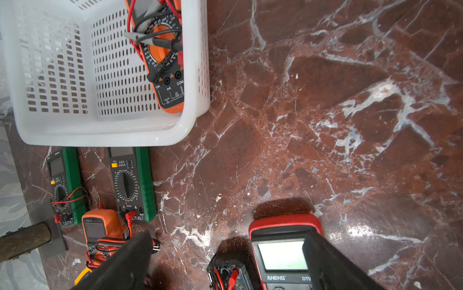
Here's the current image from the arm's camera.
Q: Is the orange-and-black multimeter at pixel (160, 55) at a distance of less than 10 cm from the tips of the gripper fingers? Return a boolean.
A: false
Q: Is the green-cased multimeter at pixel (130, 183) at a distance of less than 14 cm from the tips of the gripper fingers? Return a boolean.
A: false
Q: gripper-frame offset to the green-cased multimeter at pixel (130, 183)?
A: left by 17.5 cm; down by 10.1 cm; forward by 17.3 cm
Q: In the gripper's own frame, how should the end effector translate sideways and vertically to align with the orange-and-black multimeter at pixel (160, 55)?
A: left by 8.8 cm; up by 9.2 cm
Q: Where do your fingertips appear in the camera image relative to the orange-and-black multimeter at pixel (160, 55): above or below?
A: below
